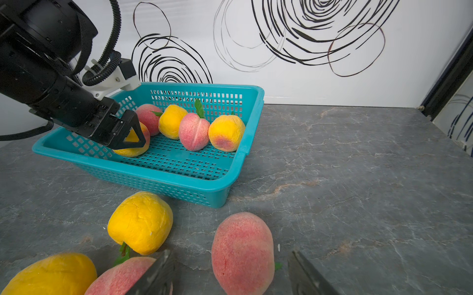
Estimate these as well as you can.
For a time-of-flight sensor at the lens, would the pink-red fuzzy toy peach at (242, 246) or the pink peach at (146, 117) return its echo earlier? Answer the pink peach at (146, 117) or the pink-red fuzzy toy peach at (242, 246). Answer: The pink-red fuzzy toy peach
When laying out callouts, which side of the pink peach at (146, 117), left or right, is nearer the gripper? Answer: Right
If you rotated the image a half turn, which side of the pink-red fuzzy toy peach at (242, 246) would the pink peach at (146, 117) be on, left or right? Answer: Right
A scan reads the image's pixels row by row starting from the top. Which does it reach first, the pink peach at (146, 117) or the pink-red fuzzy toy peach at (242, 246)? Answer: The pink peach
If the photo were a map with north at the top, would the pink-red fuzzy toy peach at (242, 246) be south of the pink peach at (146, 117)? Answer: Yes
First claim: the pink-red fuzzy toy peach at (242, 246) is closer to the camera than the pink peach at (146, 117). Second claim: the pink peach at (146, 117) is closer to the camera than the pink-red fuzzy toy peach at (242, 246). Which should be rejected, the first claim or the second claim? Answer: The second claim
